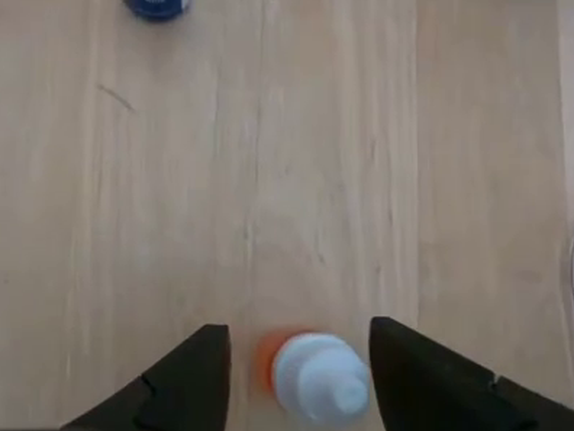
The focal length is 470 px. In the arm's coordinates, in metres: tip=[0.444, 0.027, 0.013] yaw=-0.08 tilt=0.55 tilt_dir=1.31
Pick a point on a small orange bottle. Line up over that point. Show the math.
Small orange bottle: pixel (308, 375)
Where the gripper would land: (301, 333)
Gap right in the image ≈ -0.003 m
Gap up in the image ≈ -0.008 m
Image right, in the arm's axes = (cos(yaw), sin(yaw)) = (cos(-0.08), sin(-0.08)) = (0.997, -0.080)
Image up, in the arm's axes = (-sin(yaw), cos(yaw)) = (0.080, 0.997)
Move = gap right × image right + gap up × image up = -0.003 × (0.997, -0.080) + (-0.008) × (0.080, 0.997) = (-0.004, -0.008) m
New position = tip + move = (0.444, 0.027) + (-0.004, -0.008) = (0.440, 0.019) m
Length of the move = √((-0.004)² + (-0.008)²) = 0.009 m
Lined up to begin with (within 0.02 m)? 0.009 < 0.02, so yes
